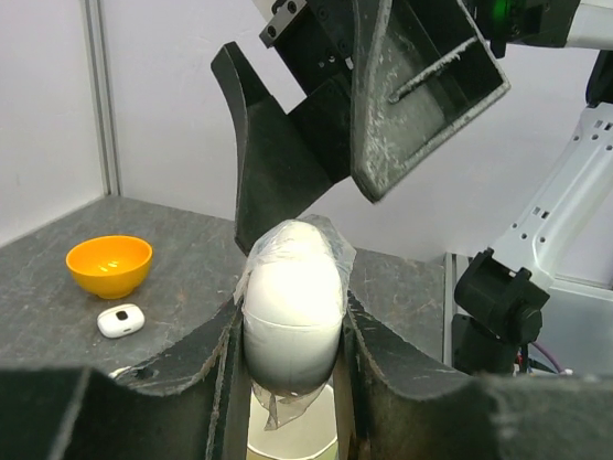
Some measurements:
Find the distance between the case @ (291, 308) and the camera.
10.2cm
The surface at (120, 151) is less than 200cm from camera, true?
yes
Depth to the surface at (158, 305), please.
59.9cm
How far off is the case @ (291, 308) from the surface at (158, 305)?
54.4cm
